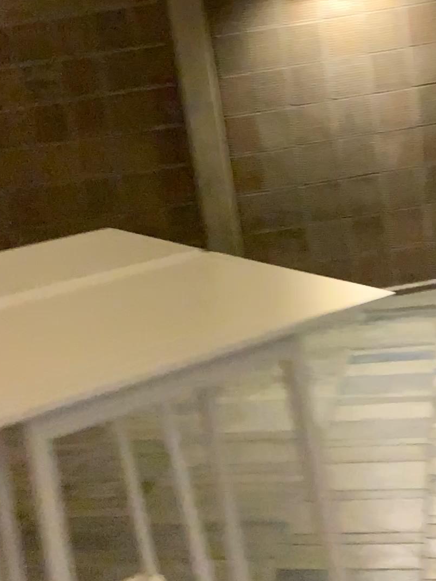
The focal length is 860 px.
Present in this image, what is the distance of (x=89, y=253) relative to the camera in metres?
1.79

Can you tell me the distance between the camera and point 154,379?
109 cm

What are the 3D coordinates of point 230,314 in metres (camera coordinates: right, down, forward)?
(0.02, 0.03, 1.22)

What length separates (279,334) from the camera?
3.75 feet

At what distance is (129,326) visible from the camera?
49.3 inches

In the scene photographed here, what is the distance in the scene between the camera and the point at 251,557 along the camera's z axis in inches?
109

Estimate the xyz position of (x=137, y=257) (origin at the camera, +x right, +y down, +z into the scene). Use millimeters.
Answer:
(-155, -63, 1670)

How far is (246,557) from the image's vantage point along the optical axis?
9.01ft

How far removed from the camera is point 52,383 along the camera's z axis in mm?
1066

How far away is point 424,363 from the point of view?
4.22m

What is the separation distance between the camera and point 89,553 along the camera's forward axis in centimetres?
300
